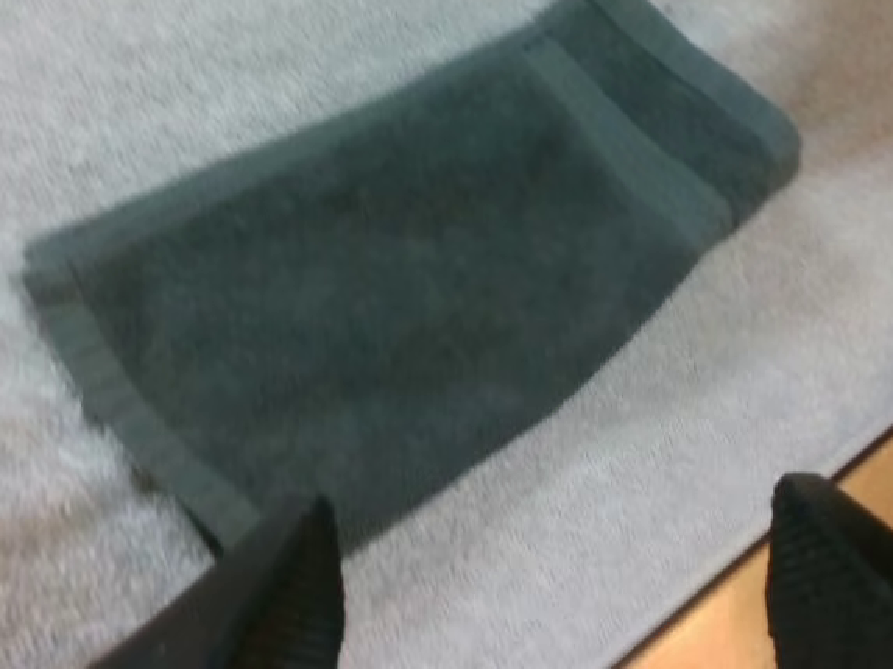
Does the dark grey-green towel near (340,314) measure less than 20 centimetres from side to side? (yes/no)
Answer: Yes
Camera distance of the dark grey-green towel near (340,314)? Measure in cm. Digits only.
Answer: 34.0
